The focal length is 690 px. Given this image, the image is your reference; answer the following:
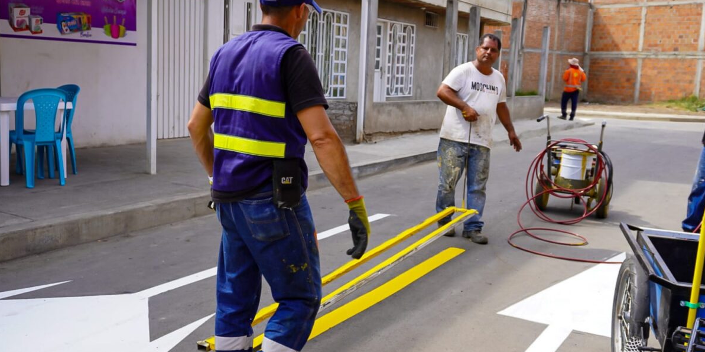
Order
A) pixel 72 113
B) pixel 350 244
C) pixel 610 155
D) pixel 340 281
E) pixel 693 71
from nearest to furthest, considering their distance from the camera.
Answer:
1. pixel 340 281
2. pixel 350 244
3. pixel 72 113
4. pixel 610 155
5. pixel 693 71

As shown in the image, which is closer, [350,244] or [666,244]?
[666,244]

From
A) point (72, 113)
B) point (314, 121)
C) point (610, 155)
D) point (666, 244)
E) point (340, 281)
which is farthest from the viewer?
point (610, 155)

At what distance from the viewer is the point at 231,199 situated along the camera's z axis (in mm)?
3066

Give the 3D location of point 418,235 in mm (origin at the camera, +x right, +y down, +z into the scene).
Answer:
(677, 614, 7177)

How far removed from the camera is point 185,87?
12.0m

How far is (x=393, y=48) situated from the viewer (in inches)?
725

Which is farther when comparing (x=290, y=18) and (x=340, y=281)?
(x=340, y=281)

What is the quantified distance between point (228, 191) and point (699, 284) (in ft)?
7.27

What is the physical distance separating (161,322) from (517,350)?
2.32 m

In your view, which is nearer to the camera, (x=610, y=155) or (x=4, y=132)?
(x=4, y=132)

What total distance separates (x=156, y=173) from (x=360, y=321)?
16.5 ft

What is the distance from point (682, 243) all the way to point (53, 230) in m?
5.11

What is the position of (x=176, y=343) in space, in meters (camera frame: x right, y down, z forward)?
(-1.08, 1.03, 4.24)

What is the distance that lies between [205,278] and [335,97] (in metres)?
10.8

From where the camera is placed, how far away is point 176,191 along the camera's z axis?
799 cm

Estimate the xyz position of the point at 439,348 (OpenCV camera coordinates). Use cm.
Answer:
(54, 108, 434)

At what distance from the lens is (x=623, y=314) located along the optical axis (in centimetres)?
400

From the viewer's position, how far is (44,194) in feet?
24.5

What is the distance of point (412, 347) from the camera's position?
434 cm

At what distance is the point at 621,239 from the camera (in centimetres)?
744

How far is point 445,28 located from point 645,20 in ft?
61.8

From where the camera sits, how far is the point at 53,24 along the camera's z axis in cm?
987
